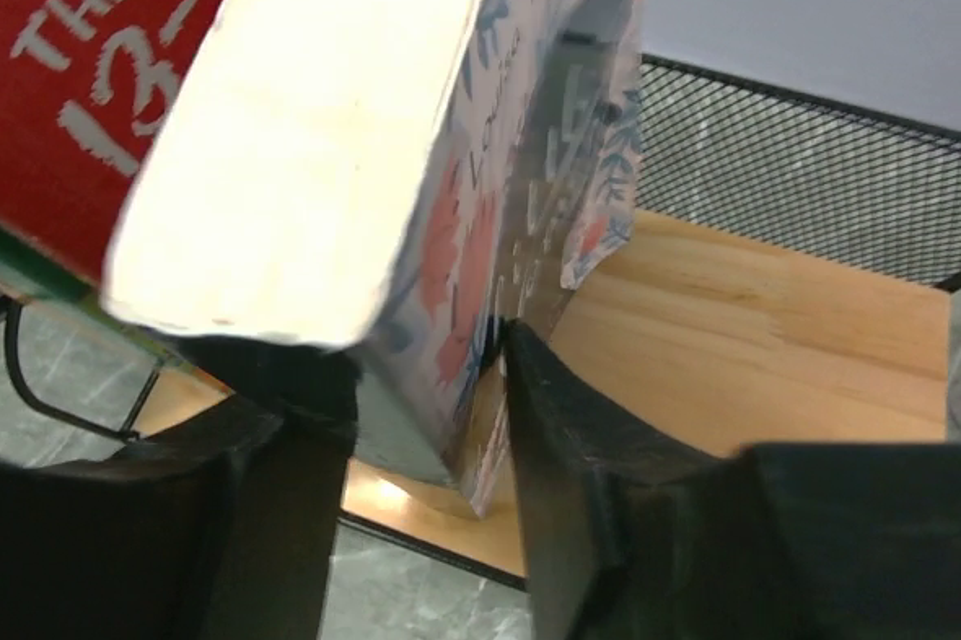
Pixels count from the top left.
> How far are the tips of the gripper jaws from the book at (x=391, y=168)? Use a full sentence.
The gap from the gripper tips to the book at (x=391, y=168) is around 9.2 cm.
